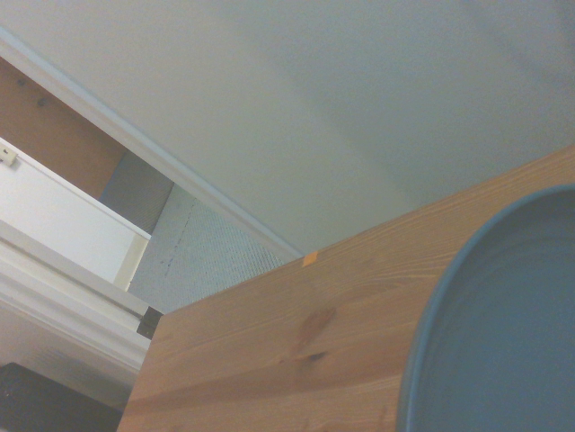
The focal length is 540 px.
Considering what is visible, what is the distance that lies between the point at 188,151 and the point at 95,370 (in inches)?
45.13

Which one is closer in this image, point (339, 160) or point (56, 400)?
point (339, 160)

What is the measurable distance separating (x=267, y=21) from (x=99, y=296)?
137.8 cm

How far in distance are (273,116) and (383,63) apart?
193 millimetres

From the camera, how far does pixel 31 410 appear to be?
5.368 feet

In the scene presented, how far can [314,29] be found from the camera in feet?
2.375

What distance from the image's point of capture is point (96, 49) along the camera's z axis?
811 millimetres

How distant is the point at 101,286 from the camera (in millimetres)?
1852

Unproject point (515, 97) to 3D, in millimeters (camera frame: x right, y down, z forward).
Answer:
(314, -171, 749)

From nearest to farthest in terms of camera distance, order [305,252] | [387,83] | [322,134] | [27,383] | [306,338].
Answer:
[306,338], [387,83], [322,134], [305,252], [27,383]

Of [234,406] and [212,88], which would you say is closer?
[234,406]

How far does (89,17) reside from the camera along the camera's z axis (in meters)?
0.770

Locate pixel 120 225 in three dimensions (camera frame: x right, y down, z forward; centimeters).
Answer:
(-100.4, 1.8, 333.6)

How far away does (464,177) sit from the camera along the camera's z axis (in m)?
0.883

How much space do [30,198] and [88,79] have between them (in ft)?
7.741

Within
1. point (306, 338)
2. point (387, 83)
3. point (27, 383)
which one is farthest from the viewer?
point (27, 383)

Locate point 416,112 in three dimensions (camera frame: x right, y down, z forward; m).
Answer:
(0.192, -0.161, 0.797)

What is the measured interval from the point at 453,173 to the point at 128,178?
3729 millimetres

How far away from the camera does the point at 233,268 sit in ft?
7.651

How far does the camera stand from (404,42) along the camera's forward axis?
0.715m

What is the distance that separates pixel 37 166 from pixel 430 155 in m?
2.764

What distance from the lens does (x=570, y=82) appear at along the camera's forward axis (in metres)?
0.715

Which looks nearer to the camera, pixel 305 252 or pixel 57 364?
pixel 305 252
